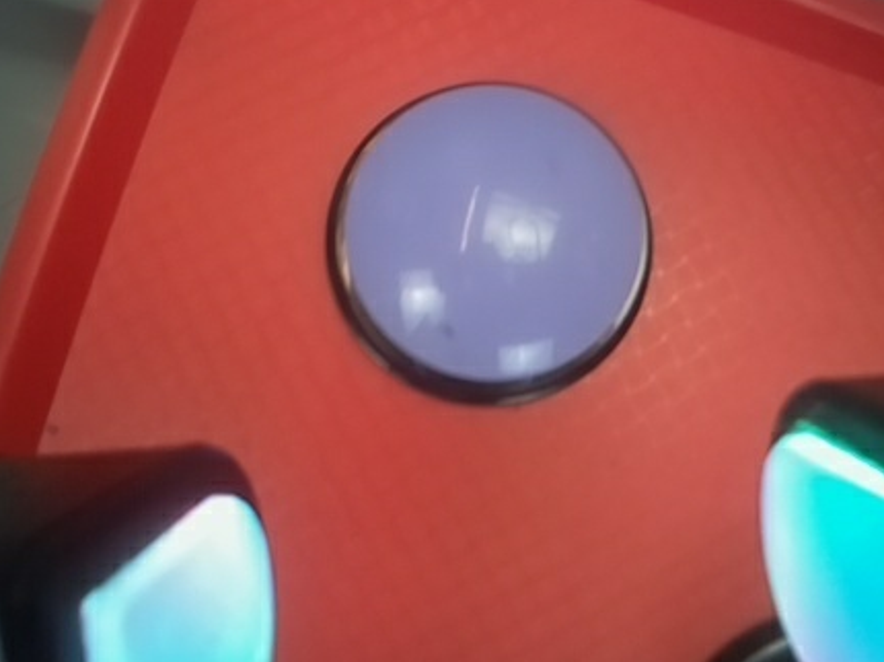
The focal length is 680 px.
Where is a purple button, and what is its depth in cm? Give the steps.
Location: (490, 223)
Edge pixels: (334, 242), (648, 242)
Apparent size = 648 - 334 = 314 px
Physical size ≈ 7.4 cm
Distance = focal length × physical size / apparent size = 680 × 7.4 / 314 = 16.0 cm
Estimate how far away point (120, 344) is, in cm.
17.6
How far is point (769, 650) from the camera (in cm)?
17.8
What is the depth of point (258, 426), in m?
0.18
